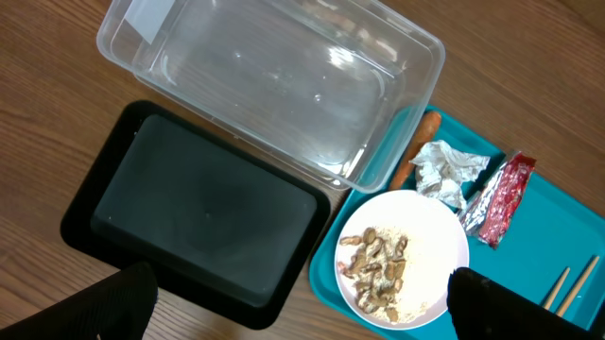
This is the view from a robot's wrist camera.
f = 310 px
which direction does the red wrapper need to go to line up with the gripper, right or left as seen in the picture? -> left
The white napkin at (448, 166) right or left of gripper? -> right
